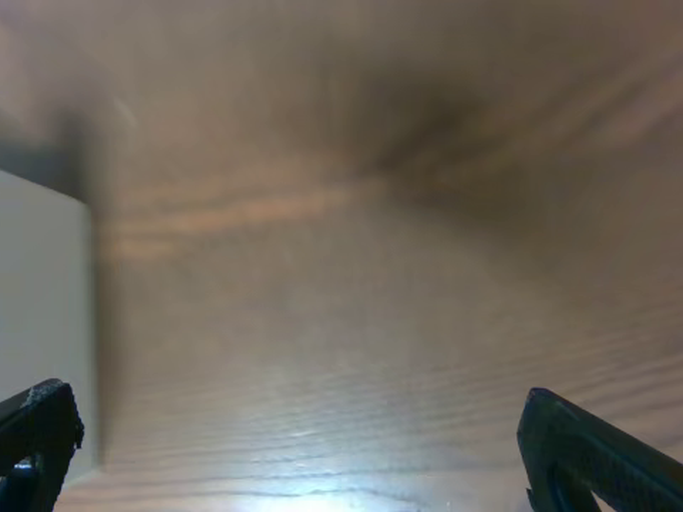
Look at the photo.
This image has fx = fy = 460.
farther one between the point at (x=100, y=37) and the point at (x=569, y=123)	The point at (x=100, y=37).
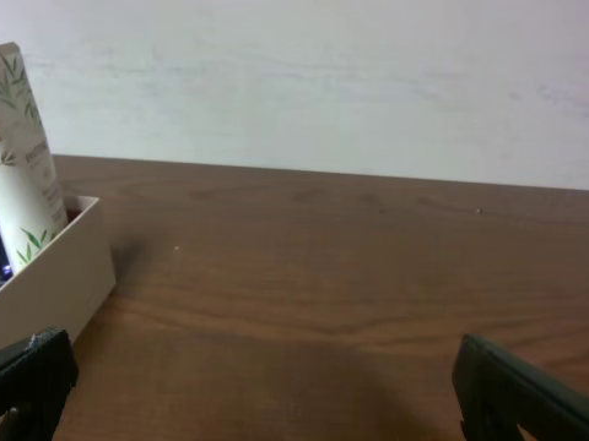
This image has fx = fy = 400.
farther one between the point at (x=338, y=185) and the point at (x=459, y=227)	The point at (x=338, y=185).
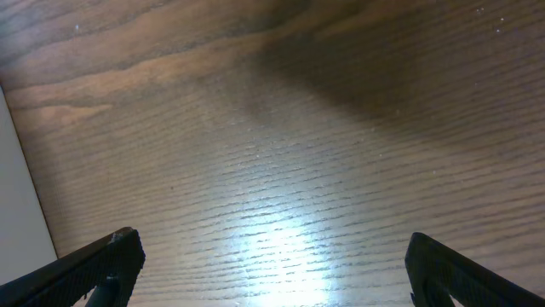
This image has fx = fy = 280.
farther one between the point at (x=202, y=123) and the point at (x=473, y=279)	The point at (x=202, y=123).
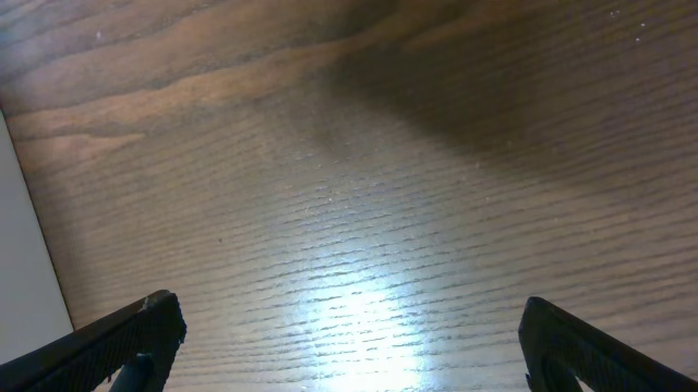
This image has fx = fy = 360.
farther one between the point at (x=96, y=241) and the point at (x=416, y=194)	The point at (x=96, y=241).
